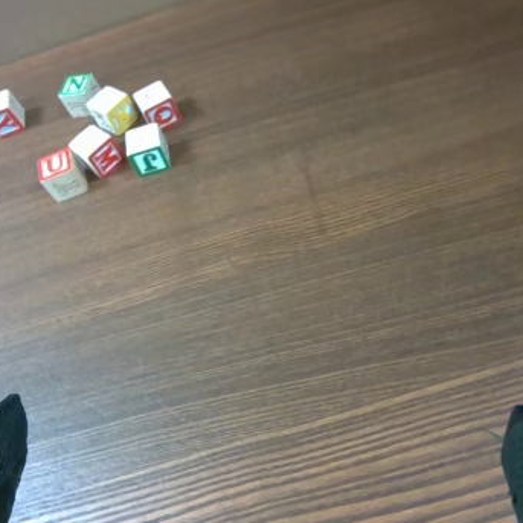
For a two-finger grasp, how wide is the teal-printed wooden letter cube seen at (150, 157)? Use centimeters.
Around 3.4 centimeters across.
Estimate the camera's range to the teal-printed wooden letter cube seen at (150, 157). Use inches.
About 16.9 inches from the camera.
